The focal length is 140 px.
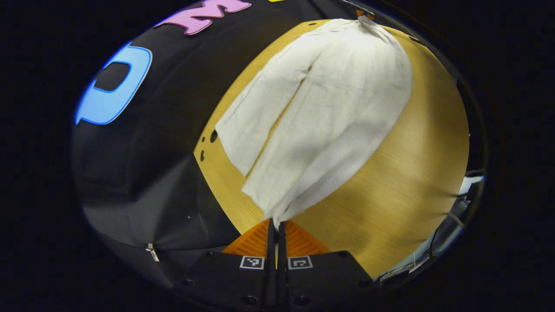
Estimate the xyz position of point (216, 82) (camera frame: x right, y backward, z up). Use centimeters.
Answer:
(-24.1, -42.7, 34.3)

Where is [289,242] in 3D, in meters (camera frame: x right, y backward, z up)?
(0.010, -0.094, -0.076)

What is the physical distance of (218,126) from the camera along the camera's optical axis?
0.41m

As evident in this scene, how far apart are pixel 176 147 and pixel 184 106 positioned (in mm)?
194

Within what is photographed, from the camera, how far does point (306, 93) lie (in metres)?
0.25

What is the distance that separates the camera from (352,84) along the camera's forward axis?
194 millimetres

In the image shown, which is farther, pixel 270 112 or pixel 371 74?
pixel 270 112

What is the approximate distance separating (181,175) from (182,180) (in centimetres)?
2.5

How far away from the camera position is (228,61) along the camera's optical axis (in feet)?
1.28

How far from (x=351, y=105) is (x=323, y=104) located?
5.4 cm

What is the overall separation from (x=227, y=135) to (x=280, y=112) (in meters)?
0.18

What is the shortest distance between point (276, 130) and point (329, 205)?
0.619 ft

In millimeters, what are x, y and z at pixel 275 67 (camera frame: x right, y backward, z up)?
(-5, -329, 310)

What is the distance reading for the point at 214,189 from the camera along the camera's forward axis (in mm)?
380

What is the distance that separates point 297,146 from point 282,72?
25.2 centimetres

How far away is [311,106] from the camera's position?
240mm

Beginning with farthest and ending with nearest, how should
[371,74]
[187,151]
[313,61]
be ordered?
[187,151], [313,61], [371,74]

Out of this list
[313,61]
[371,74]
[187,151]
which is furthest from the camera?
[187,151]

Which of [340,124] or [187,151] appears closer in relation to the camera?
[340,124]

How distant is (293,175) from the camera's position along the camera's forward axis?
23.1 cm

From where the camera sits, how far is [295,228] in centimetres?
11.7

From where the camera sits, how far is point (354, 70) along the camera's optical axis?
7.54 inches

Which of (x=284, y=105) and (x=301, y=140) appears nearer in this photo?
(x=301, y=140)
